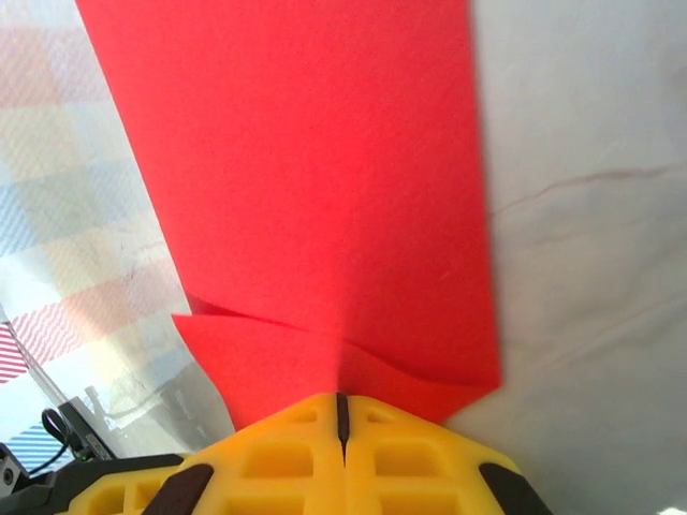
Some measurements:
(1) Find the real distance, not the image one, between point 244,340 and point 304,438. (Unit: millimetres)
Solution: around 46 mm
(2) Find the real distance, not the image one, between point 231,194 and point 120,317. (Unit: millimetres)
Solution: around 129 mm
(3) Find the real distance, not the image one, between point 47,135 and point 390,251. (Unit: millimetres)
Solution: around 159 mm
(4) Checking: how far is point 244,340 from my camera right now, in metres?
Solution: around 0.111 m
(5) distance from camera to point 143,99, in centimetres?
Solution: around 9.9 cm
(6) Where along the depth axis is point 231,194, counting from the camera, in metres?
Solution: around 0.091 m
